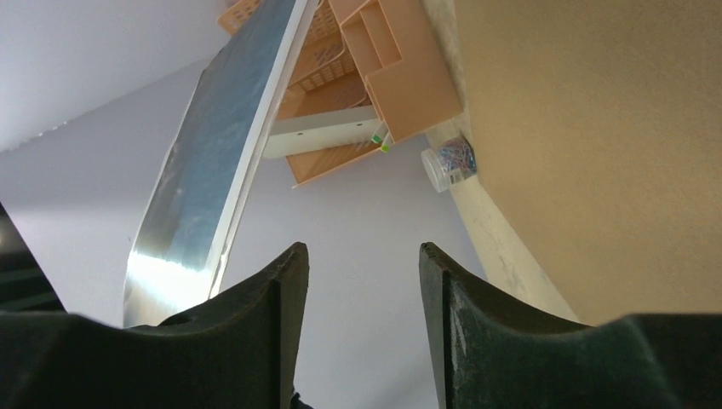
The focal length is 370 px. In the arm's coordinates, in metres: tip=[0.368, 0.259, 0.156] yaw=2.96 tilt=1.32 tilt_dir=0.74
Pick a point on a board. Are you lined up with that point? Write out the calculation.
Board: at (613, 153)
Spot straight below the gripper: (690, 115)
Error right in the image ~ 0.018 m, ignoring height (the point only appears left of the landing spot because of the viewpoint)
Error up in the image ~ -0.051 m
Image right, in the arm's axes = (cos(yaw), sin(yaw)) = (cos(2.96), sin(2.96)) = (-0.984, 0.181)
Image up, in the arm's axes = (-sin(yaw), cos(yaw)) = (-0.181, -0.984)
Move = error right * image right + error up * image up = 0.018 * (-0.984, 0.181) + (-0.051) * (-0.181, -0.984) = (-0.008, 0.053) m
Target = tip + move = (0.368, 0.259) + (-0.008, 0.053) = (0.360, 0.312) m
Length of the move = sqrt((-0.008)**2 + 0.053**2) = 0.054 m
Lined up (within 0.02 m)? 0.054 >= 0.02, so no
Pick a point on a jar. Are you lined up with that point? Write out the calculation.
Jar: at (451, 162)
Spot straight below the gripper: (690, 115)
Error right in the image ~ 0.033 m, ignoring height (the point only appears left of the landing spot because of the viewpoint)
Error up in the image ~ -0.321 m
Image right, in the arm's axes = (cos(yaw), sin(yaw)) = (cos(2.96), sin(2.96)) = (-0.984, 0.181)
Image up, in the arm's axes = (-sin(yaw), cos(yaw)) = (-0.181, -0.984)
Move = error right * image right + error up * image up = 0.033 * (-0.984, 0.181) + (-0.321) * (-0.181, -0.984) = (0.026, 0.322) m
Target = tip + move = (0.368, 0.259) + (0.026, 0.322) = (0.394, 0.581) m
Length of the move = sqrt(0.026**2 + 0.322**2) = 0.323 m
Lined up (within 0.02 m)? 0.323 >= 0.02, so no
